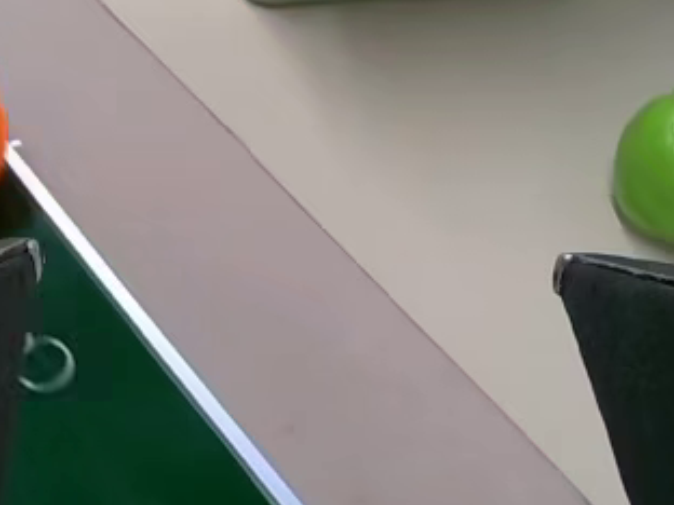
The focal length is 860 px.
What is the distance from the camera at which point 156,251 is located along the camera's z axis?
37.1 cm

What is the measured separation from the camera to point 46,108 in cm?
40.2

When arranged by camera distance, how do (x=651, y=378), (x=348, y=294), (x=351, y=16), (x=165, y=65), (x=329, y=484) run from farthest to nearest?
1. (x=351, y=16)
2. (x=165, y=65)
3. (x=348, y=294)
4. (x=329, y=484)
5. (x=651, y=378)

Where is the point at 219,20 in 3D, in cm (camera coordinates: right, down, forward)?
(-6.6, -13.0, 47.0)

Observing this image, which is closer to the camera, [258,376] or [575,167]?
[258,376]

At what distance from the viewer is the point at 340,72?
1.541 ft

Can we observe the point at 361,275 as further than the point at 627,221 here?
No

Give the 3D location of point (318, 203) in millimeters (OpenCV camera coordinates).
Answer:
(-10, -23, 411)

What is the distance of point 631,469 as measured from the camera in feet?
0.312

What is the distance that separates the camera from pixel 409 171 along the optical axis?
1.439ft

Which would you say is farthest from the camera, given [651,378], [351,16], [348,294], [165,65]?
[351,16]

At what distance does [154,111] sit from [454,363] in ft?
0.622

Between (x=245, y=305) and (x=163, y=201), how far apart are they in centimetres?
6.5

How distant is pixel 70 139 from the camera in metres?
0.396

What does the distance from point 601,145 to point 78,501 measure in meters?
0.355

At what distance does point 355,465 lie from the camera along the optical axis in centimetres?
33.6

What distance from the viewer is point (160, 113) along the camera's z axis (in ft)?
1.378

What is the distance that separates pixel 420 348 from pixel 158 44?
213 millimetres

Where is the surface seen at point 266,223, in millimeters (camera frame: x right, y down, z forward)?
(-33, -14, 396)

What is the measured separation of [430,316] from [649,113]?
0.494ft

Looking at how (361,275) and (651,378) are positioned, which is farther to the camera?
(361,275)

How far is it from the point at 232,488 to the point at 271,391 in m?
0.099

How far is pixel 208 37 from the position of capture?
1.513 ft
